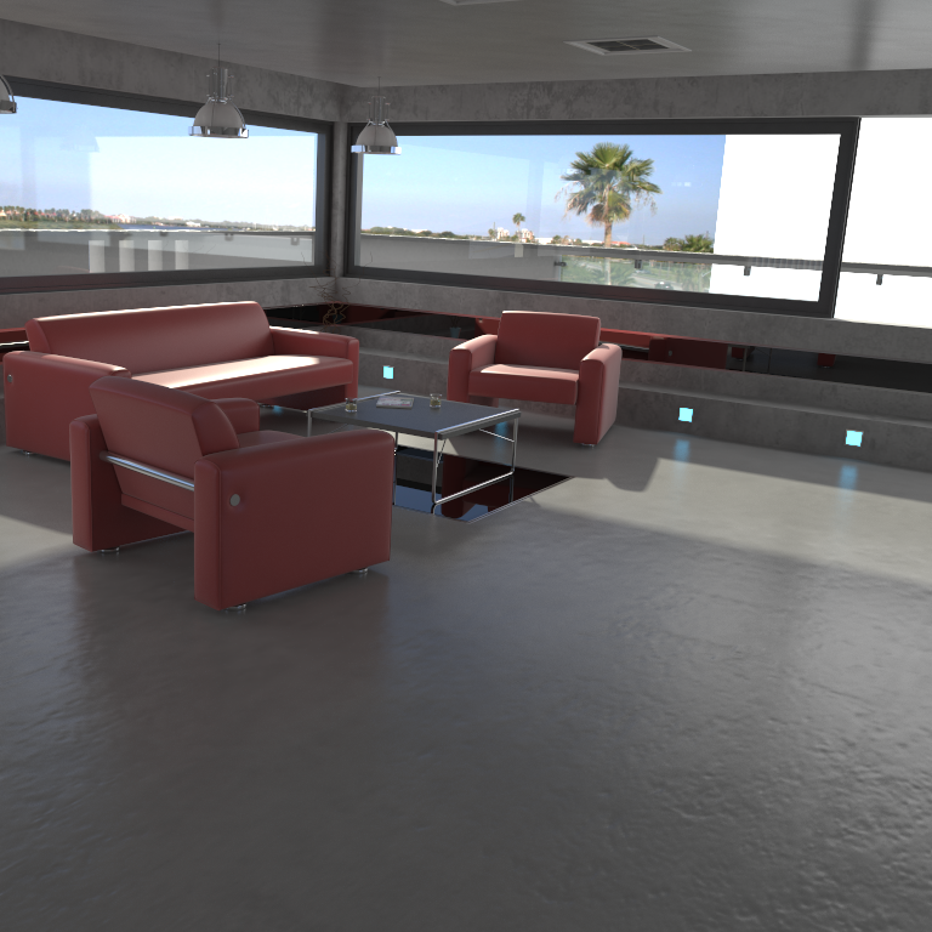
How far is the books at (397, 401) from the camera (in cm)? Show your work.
Edge pixels: (377, 400), (413, 402)
Physical span ~ 24.1 cm
Apparent span = sqrt((413 - 377)**2 + (402 - 400)**2) = 36 px
Focal length ~ 1080 px
Depth = focal length * physical span / apparent span = 1080 * 24.1 / 36 = 723.0 cm
